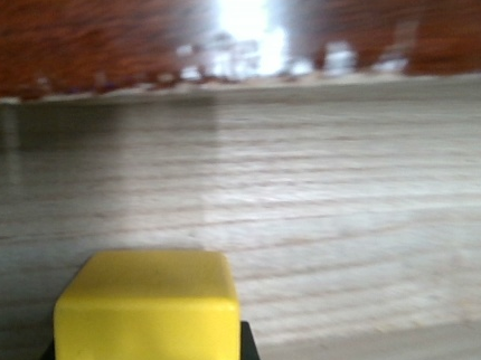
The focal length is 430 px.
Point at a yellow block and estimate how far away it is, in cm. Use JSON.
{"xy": [147, 320], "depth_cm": 11.8}
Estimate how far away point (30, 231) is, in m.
0.16
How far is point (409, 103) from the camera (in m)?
0.18
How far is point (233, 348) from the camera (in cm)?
11.9
